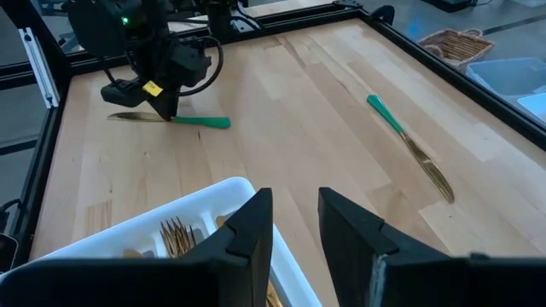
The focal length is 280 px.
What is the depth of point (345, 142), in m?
0.44
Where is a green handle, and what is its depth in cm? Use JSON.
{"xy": [374, 101], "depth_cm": 50.2}
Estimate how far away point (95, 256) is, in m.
0.30
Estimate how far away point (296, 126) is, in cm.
47.2
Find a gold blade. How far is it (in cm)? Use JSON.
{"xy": [435, 174], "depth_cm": 39.4}
